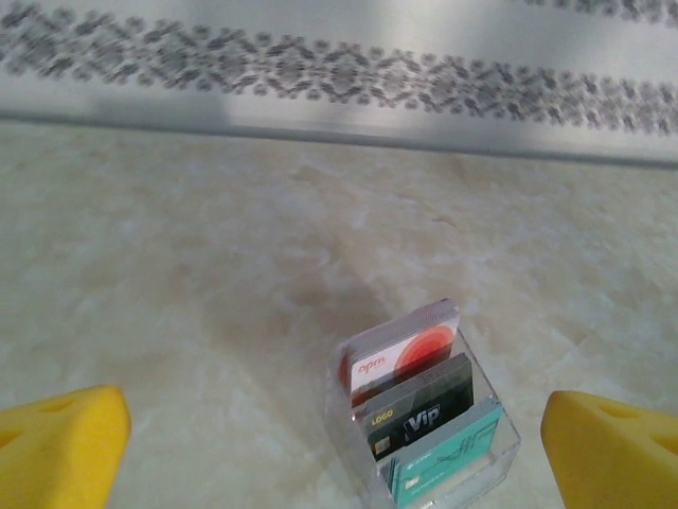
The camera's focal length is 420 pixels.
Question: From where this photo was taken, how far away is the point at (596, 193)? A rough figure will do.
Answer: 54 cm.

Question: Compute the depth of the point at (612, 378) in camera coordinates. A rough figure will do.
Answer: 37 cm.

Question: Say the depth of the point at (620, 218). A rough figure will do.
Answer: 51 cm.

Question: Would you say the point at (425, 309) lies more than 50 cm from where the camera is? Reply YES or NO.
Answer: NO.

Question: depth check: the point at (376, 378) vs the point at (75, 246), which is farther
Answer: The point at (75, 246).

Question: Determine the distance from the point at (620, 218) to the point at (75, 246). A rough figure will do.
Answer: 60 cm.

